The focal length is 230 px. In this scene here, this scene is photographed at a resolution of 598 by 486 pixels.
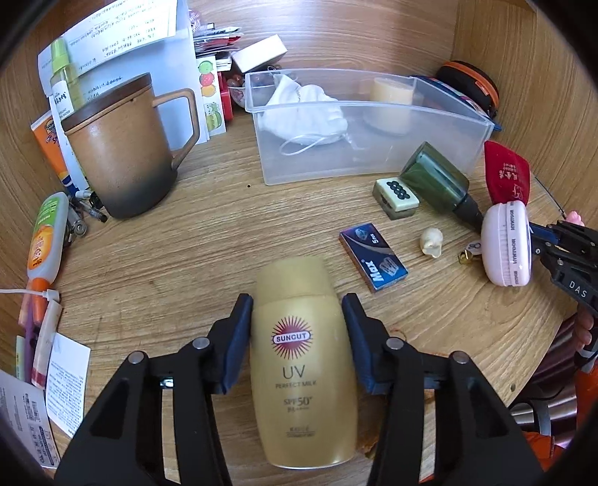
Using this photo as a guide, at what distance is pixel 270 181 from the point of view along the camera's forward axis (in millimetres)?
190

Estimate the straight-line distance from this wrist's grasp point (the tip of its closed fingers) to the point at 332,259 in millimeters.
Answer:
36

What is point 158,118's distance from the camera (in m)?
0.15

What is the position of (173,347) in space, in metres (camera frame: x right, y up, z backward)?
(-0.072, -0.061, -0.108)

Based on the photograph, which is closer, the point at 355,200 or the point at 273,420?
the point at 273,420

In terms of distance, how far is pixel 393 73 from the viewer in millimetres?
362

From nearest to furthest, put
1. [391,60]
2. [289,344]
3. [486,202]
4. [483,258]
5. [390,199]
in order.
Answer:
[289,344]
[483,258]
[390,199]
[486,202]
[391,60]

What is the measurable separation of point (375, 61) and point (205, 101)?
13.60 inches

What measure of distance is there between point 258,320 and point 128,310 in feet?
0.33

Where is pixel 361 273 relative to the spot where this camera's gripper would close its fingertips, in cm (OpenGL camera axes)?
(3.9, 1.5, -0.7)

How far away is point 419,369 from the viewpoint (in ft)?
0.20

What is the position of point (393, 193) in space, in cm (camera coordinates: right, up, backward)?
(7.4, 3.8, -16.6)

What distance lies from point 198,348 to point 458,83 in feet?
1.84

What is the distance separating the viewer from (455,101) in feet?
0.65

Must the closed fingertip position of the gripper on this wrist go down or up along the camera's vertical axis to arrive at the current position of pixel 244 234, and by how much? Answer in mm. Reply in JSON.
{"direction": "up", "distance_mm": 40}

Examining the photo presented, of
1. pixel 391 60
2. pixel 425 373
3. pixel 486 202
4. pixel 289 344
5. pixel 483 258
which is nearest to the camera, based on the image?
pixel 425 373

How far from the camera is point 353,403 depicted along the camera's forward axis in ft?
0.25

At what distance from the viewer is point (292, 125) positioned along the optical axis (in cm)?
15.0

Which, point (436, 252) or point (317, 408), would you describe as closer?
point (317, 408)

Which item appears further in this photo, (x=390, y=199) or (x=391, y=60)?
(x=391, y=60)

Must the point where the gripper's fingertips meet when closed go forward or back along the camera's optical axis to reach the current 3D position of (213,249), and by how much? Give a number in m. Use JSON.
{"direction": "forward", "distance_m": 0.022}

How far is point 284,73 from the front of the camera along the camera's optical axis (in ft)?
0.77

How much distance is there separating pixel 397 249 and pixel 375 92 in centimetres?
20.6

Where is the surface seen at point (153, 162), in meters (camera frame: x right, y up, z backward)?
(-0.121, 0.066, -0.155)

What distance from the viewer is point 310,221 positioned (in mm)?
168

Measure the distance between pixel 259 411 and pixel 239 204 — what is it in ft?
0.49

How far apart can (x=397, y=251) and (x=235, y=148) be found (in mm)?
200
